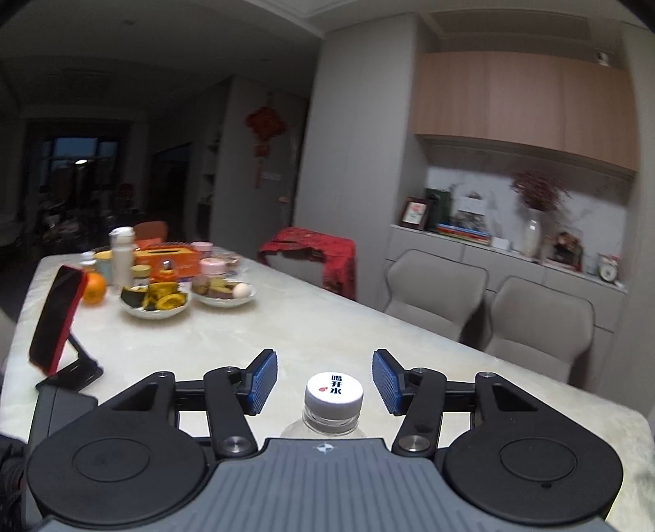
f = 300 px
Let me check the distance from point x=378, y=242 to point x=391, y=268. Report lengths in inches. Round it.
Around 13 inches.
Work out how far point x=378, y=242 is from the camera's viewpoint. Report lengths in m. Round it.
Close to 1.64 meters.
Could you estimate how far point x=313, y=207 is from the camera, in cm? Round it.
The depth is 194 centimeters.
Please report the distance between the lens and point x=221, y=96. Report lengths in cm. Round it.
It's roughly 274 centimeters from the lens.
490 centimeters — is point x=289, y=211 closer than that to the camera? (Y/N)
Y
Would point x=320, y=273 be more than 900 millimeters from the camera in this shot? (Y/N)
Y
